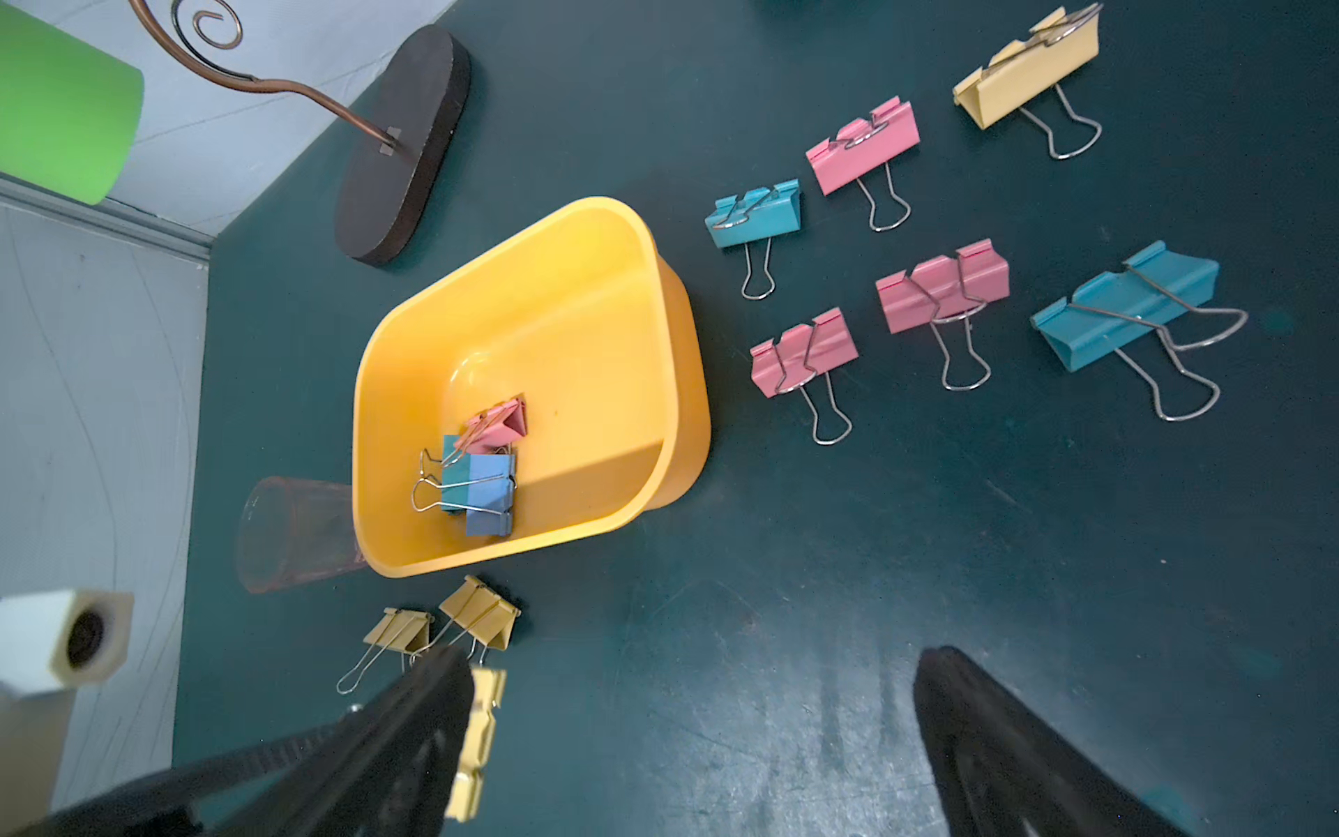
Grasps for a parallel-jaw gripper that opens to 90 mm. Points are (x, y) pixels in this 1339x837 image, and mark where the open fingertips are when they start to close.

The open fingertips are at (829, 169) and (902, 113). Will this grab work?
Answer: No

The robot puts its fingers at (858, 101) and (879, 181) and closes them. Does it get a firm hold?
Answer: Yes

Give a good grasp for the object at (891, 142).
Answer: [[833, 103], [899, 188]]

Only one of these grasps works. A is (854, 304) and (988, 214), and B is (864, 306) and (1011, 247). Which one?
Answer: B

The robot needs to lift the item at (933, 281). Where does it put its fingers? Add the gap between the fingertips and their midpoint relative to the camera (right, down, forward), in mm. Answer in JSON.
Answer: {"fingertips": [[871, 329], [1015, 246]], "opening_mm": 68, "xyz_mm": [122, -53, 223]}

